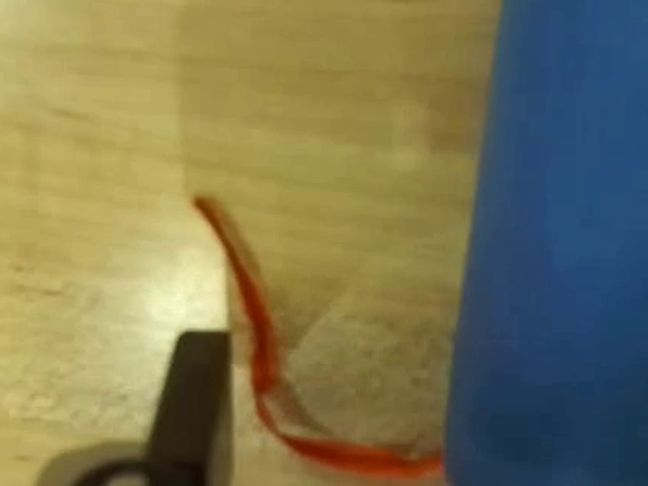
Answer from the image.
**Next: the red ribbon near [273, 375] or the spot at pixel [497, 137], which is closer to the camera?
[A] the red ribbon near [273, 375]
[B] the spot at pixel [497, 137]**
B

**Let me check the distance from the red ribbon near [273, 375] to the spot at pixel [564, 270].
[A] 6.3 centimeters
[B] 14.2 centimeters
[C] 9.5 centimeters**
A

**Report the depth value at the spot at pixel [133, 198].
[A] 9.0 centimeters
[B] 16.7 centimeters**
B

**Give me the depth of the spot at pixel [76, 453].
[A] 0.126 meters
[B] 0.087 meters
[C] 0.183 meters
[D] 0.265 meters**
C

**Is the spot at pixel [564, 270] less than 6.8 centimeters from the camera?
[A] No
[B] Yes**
A

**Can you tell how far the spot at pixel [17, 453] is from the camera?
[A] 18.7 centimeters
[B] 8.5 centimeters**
A

